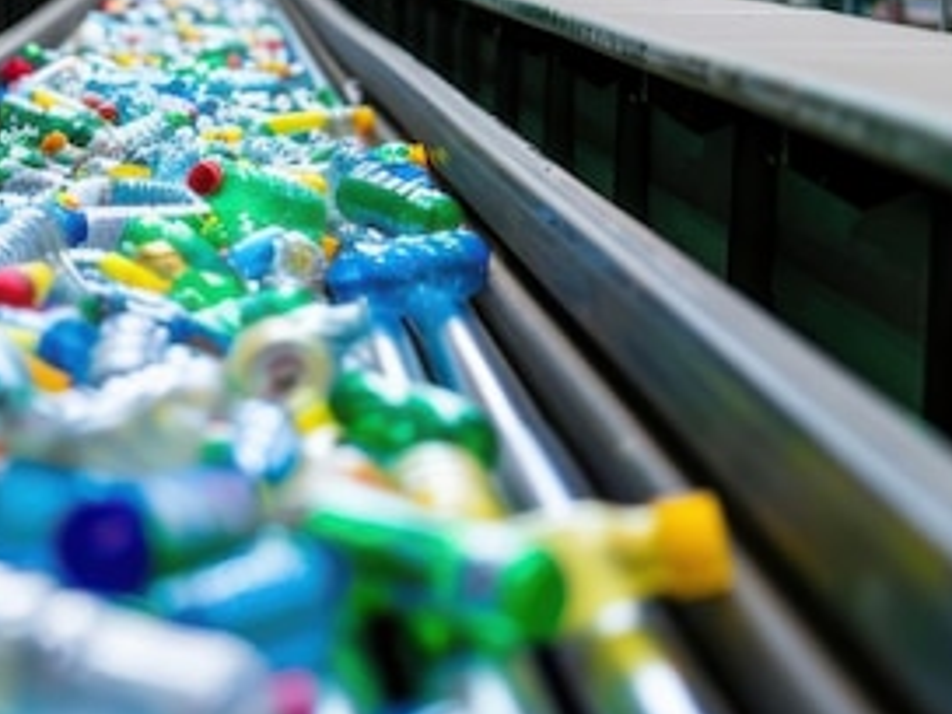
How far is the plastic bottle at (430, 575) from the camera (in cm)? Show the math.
Edges: (297, 526), (566, 596)
Real size ≈ 21.8 cm
Size in the image = √((566 - 297)² + (596 - 526)²) = 278 px
Focal length ≈ 2310 px
Distance from the camera = focal length · real size / size in the image = 2310 · 21.8 / 278 = 181.1 cm
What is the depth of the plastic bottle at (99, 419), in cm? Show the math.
Edges: (7, 453), (225, 384)
Real size ≈ 21.0 cm
Size in the image = √((225 - 7)² + (453 - 384)²) = 229 px
Distance from the camera = focal length · real size / size in the image = 2310 · 21.0 / 229 = 211.8 cm
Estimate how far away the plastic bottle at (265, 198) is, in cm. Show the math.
Edges: (186, 185), (328, 211)
Real size ≈ 26.9 cm
Size in the image = √((328 - 186)² + (211 - 185)²) = 144 px
Distance from the camera = focal length · real size / size in the image = 2310 · 26.9 / 144 = 431.5 cm
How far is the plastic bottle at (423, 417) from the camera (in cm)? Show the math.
Edges: (330, 406), (496, 442)
Real size ≈ 18.1 cm
Size in the image = √((496 - 330)² + (442 - 406)²) = 170 px
Distance from the camera = focal length · real size / size in the image = 2310 · 18.1 / 170 = 245.9 cm
